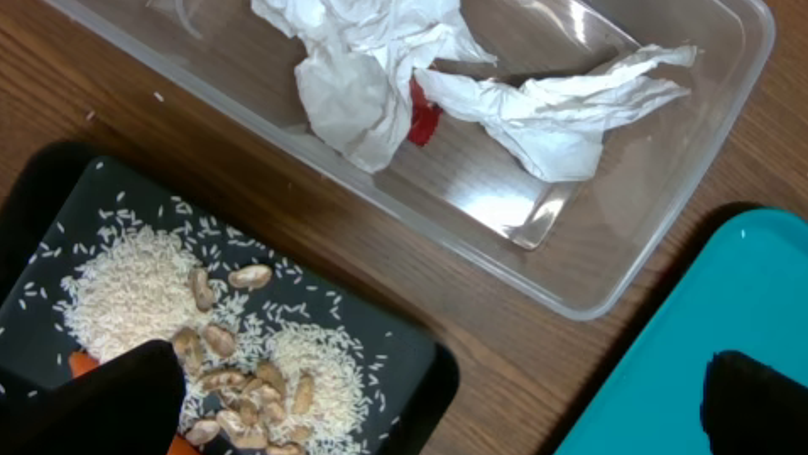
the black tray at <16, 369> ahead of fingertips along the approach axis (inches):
6.9
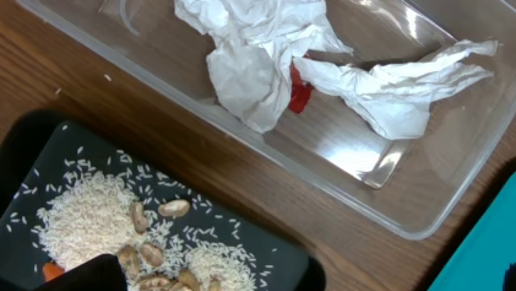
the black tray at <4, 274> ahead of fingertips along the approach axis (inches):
6.9
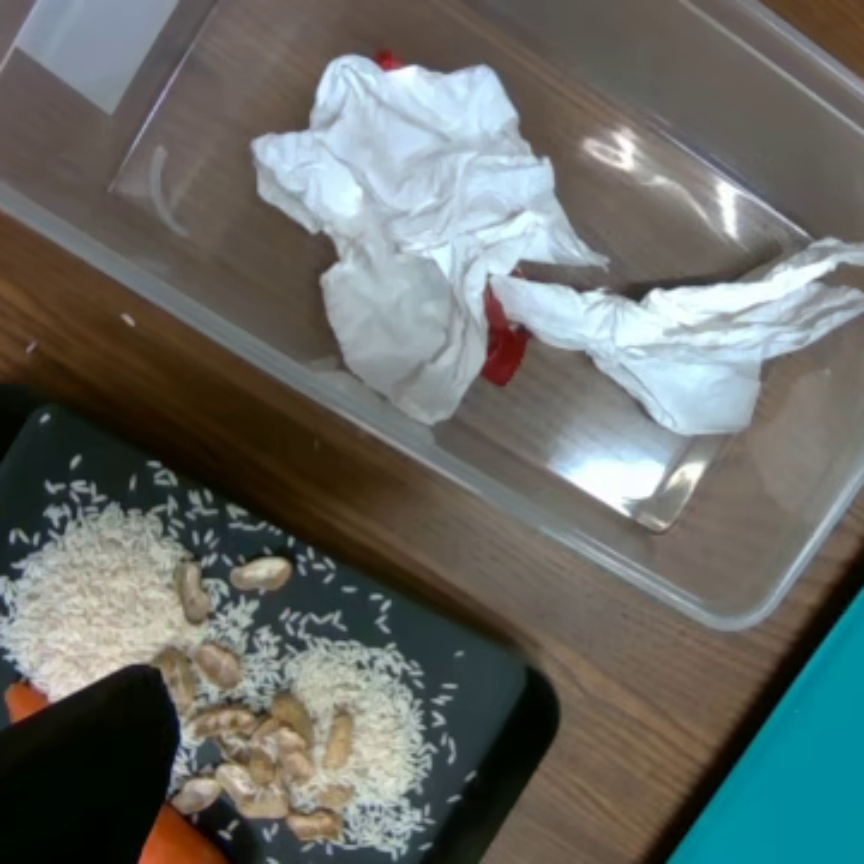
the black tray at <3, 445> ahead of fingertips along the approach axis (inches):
8.6
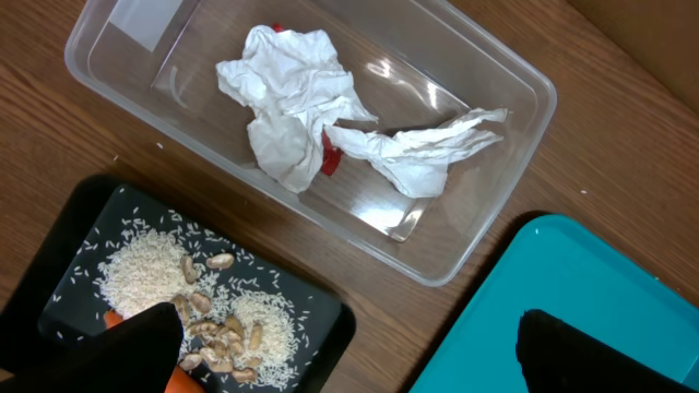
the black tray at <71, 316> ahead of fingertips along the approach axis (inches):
6.9
